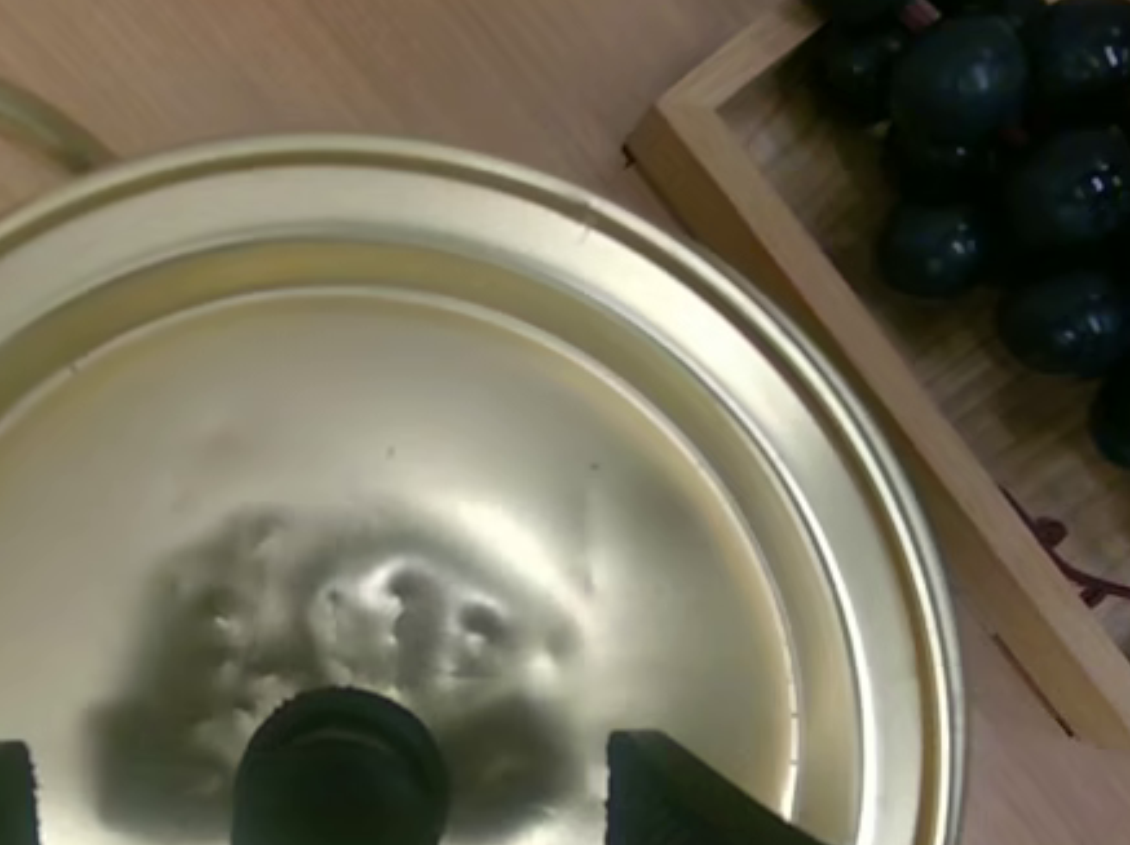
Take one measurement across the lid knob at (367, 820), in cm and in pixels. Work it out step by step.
True size ≈ 2.5 cm
Edge pixels: (233, 804), (444, 830)
Size in pixels = √((444 − 233)² + (830 − 804)²) = 213 px
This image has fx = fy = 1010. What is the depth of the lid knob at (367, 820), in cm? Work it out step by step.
Depth = focal length × true size ÷ size in pixels = 1010 × 2.5 ÷ 213 = 11.9 cm
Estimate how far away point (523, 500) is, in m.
0.137
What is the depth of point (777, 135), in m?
0.200
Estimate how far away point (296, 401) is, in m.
0.135
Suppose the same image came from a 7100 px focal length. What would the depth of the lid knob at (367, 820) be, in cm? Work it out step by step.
Depth = focal length × true size ÷ size in pixels = 7100 × 2.5 ÷ 213 = 83.3 cm
